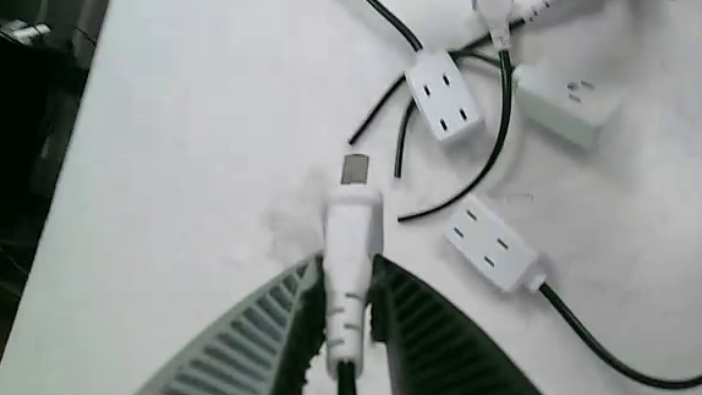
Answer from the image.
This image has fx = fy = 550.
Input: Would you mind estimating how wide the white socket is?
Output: 3.0cm.
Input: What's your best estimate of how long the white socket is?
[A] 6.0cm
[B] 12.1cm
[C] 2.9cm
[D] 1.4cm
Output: A
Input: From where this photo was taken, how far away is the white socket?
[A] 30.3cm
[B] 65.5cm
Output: A
